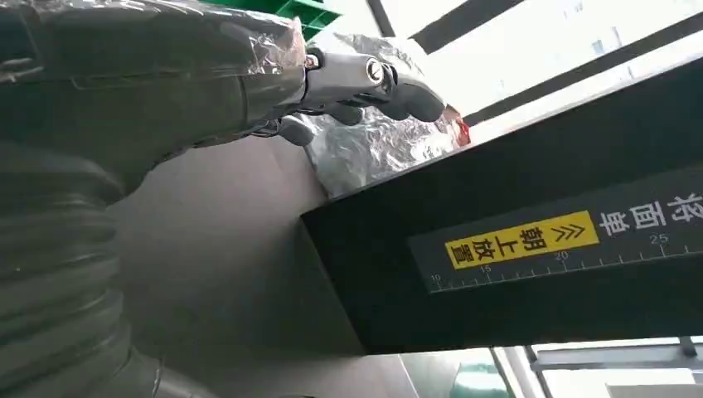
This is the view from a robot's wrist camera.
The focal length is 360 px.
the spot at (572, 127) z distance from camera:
7 in.
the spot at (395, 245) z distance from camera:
10 in.
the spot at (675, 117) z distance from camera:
7 in.
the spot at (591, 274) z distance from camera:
8 in.
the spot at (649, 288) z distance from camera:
7 in.
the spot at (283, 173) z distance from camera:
12 in.
